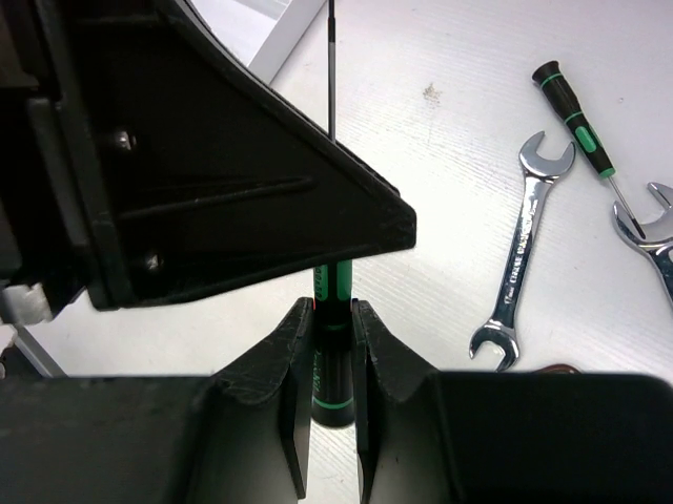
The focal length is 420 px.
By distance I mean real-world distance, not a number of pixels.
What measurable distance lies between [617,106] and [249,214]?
0.312 m

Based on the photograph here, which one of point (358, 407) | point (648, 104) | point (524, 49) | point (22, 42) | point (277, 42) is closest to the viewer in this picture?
point (22, 42)

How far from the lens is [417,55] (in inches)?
14.42

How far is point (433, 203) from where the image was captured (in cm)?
33.8

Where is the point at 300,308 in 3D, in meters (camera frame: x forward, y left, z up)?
(0.129, 0.010, -0.018)

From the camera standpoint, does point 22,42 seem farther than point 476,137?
No

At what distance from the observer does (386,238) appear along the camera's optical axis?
11.9cm

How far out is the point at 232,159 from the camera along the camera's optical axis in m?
0.101

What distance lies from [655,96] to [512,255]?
0.488ft

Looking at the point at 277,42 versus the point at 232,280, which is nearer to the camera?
the point at 232,280

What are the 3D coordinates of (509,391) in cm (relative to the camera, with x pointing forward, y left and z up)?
(3.2, -1.4, -1.1)

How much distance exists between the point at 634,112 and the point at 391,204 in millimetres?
280

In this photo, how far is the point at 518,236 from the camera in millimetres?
306

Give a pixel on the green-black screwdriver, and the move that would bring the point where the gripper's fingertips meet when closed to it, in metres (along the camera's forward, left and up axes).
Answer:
(337, 284), offset (-0.014, -0.001, 0.010)

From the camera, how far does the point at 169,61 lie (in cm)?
8.9

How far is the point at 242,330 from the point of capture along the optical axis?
1.268 ft

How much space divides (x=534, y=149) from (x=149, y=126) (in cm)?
29.6

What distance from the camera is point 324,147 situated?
0.342 feet
